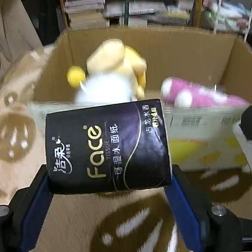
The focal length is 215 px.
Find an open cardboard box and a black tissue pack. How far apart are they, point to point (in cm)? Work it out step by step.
Open cardboard box: at (242, 57), depth: about 23.7 cm
Black tissue pack: at (108, 147), depth: about 10.4 cm
Offset across the image: about 19.7 cm
Depth offset = 23.7 - 10.4 = 13.3 cm
Distance = sqrt(offset across the image^2 + depth offset^2) = sqrt(19.7^2 + 13.3^2) = 23.8 cm
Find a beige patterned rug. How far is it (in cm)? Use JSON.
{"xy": [147, 241], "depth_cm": 18.9}
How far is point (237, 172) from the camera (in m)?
0.23
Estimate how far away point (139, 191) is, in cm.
22.8
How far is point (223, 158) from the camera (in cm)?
21.4
